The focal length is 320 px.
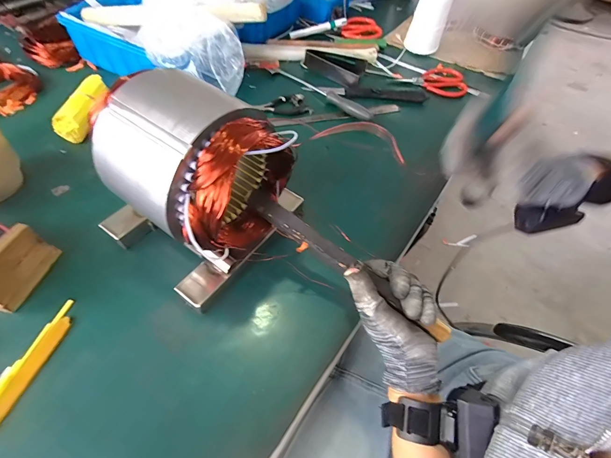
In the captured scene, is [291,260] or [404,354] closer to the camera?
[404,354]

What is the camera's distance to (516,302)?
3.968 feet

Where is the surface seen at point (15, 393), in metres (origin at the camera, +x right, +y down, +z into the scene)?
(-0.279, 0.159, 0.308)

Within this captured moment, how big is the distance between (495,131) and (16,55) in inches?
34.03

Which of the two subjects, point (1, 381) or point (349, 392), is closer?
point (1, 381)

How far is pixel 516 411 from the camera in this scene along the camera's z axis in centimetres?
24.3

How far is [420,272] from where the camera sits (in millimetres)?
1165

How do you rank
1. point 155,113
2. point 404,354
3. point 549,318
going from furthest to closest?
point 549,318 > point 404,354 > point 155,113

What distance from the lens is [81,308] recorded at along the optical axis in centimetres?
36.3

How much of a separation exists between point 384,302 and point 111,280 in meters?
0.320

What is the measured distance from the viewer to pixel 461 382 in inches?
15.82

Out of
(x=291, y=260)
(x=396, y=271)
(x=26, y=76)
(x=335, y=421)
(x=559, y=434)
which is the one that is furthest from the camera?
(x=26, y=76)

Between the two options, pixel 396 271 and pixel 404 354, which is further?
pixel 396 271

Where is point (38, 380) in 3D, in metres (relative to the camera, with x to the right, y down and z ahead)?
(-0.267, 0.152, 0.320)

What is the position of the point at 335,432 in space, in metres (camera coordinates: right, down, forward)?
(0.041, 0.281, 0.442)

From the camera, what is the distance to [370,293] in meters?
0.328

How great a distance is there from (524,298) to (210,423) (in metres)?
1.300

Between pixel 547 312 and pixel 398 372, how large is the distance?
1.215 metres

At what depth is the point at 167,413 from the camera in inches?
12.38

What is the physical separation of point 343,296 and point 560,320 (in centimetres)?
123.1

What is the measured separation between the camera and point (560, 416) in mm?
218

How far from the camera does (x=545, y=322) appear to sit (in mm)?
1180

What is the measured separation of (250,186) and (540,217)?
0.318 metres
